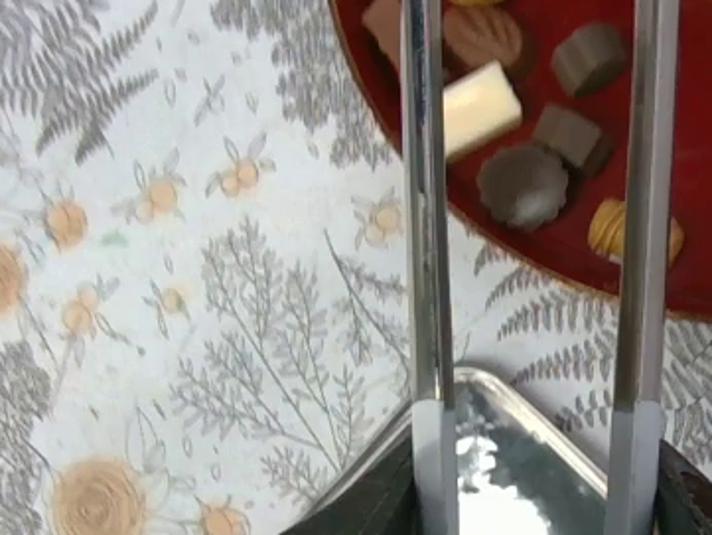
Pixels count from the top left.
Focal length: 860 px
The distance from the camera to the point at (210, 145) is 360 millimetres.
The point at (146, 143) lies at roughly 371 millimetres from the camera.
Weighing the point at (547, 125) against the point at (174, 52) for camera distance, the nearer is the point at (547, 125).
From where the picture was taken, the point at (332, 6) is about 319 millimetres away.
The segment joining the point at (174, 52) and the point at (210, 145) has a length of 42 millimetres.
